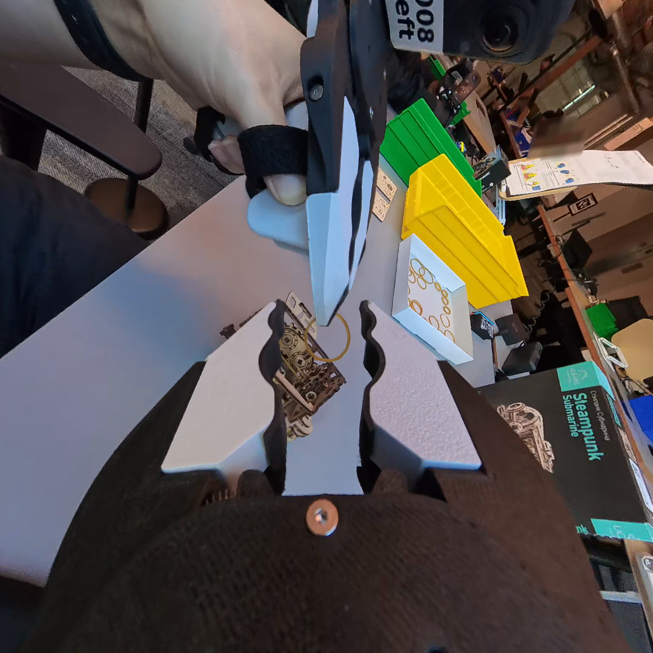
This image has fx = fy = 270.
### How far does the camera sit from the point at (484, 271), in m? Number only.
0.543

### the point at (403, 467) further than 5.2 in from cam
No

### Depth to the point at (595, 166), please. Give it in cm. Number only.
98.1

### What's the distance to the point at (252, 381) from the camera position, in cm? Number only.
8.5

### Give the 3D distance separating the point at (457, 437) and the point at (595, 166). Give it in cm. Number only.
143.4

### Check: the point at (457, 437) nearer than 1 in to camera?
No

